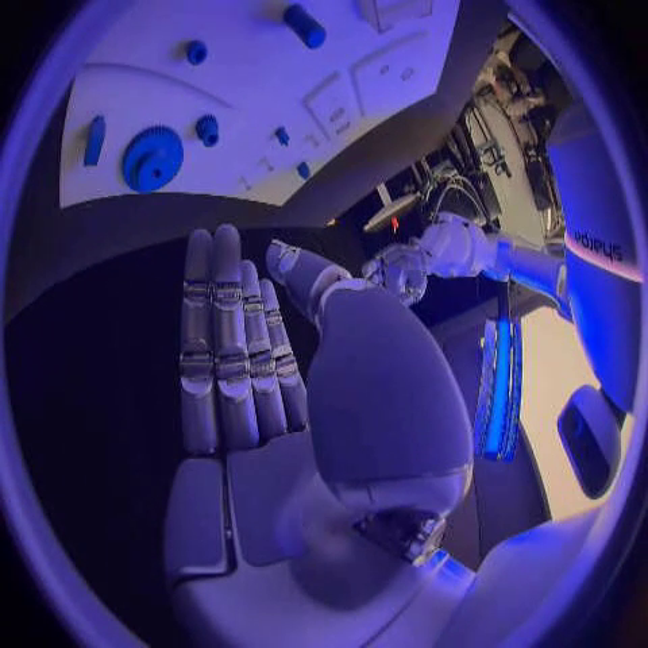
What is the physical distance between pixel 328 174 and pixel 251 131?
249 mm

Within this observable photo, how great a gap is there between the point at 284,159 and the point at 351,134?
12.8 cm

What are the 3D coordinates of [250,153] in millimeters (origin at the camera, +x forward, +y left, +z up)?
(185, 88, 176)

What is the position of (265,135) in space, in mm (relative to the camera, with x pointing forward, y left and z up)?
(173, 66, 186)

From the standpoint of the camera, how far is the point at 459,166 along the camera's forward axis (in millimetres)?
453

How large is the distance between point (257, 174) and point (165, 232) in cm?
15.9

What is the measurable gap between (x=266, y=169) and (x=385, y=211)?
5.033 ft

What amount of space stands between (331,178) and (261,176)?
213 millimetres

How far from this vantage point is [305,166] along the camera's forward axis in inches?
10.99

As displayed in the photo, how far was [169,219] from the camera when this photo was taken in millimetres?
190

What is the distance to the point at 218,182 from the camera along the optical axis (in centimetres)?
19.6

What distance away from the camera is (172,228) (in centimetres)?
20.9

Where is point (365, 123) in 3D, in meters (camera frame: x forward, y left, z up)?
(0.234, -0.080, 0.276)

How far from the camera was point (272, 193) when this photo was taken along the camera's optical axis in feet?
1.010

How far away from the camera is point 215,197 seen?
0.220 metres

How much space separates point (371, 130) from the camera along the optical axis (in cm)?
26.1

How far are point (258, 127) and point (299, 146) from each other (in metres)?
0.088

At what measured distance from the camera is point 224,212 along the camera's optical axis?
0.272 meters
